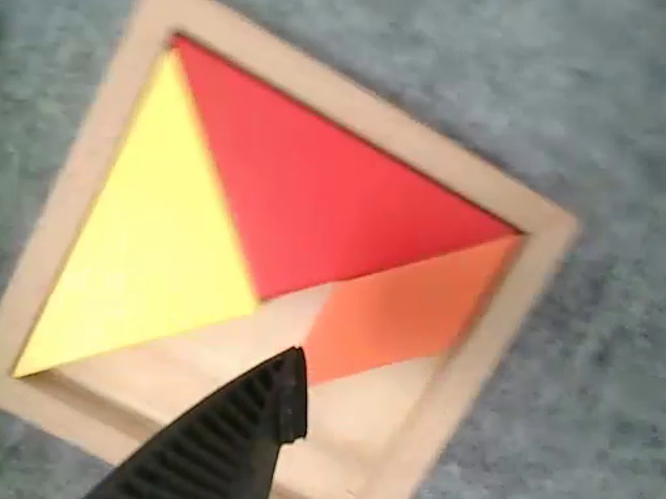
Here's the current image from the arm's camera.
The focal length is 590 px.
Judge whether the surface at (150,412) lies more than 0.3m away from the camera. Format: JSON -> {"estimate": false}
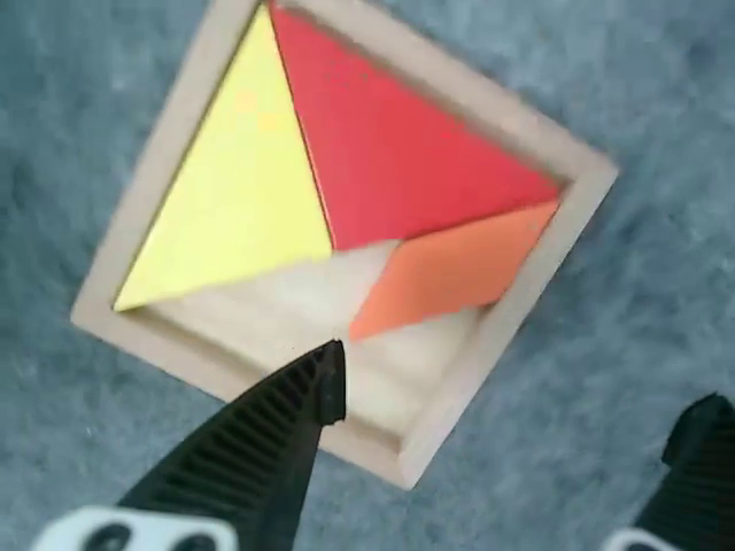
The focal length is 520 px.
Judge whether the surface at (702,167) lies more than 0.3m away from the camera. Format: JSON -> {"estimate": false}
